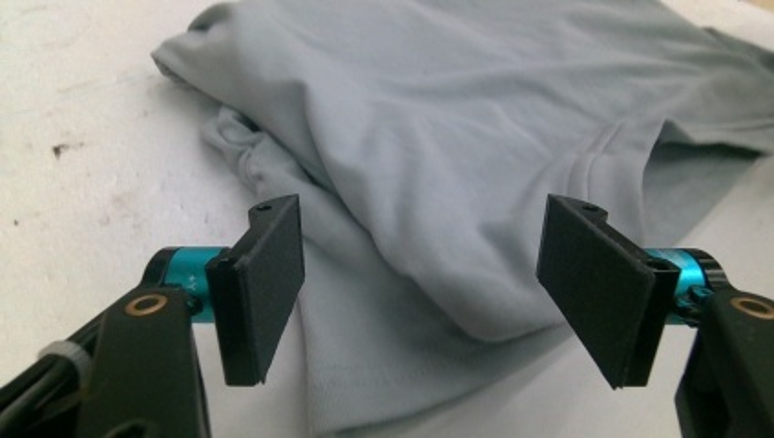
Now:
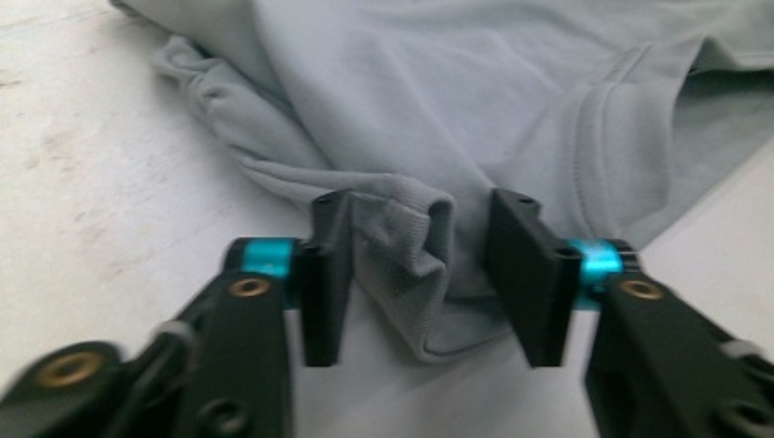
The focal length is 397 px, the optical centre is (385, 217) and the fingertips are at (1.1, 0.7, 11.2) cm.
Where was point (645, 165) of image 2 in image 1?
[623, 221]
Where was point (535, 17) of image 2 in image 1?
[528, 89]
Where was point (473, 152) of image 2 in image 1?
[484, 211]
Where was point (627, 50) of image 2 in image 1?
[605, 125]
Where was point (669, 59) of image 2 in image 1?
[638, 136]
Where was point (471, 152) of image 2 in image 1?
[482, 211]
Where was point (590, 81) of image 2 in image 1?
[577, 150]
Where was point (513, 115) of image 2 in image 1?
[515, 178]
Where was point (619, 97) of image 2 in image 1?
[600, 165]
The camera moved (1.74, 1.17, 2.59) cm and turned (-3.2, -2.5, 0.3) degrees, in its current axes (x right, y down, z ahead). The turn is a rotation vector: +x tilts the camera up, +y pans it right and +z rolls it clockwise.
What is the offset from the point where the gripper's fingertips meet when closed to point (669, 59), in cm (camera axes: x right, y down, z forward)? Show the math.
Match in image 1: (638, 136)
Lens distortion: small
Corrected for the turn = (638, 136) rotated by (3.2, 2.5, -0.3) degrees = (666, 108)
Disparity in y = 108 - 59 = 49 px
Pixels from centre = 108 - 217 = -109 px
Depth = (focal length * move down - pixels from centre * move ahead) / disparity = (397 * 1.17 - (-109) * 2.59) / 49 = (464.49 - (-282.31)) / 49 = 746.8 / 49 = 15.2 cm
Right of the camera ≈ 11.0 cm
Down from the camera ≈ -6.2 cm
From the fingertips = (right, down, depth) - fingertips = (11.0, -6.2, 15.2) - (1.1, 0.7, 11.2) = (9.9, -6.9, 4.0) cm
Between the fingers? no
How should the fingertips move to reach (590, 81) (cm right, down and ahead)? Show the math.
Match in image 1: (577, 150)
Lens distortion: small
Corrected for the turn = (577, 150) rotated by (3.2, 2.5, -0.3) degrees = (601, 124)
Disparity in y = 124 - 81 = 43 px
Pixels from centre = 124 - 217 = -93 px
Depth = (focal length * move down - pixels from centre * move ahead) / disparity = (397 * 1.17 - (-93) * 2.59) / 43 = (464.49 - (-240.87)) / 43 = 705.36 / 43 = 16.4 cm
Right of the camera ≈ 8.6 cm
Down from the camera ≈ -5.7 cm
From the fingertips = (right, down, depth) - fingertips = (8.6, -5.7, 16.4) - (1.1, 0.7, 11.2) = (7.5, -6.4, 5.2) cm
Between the fingers? no
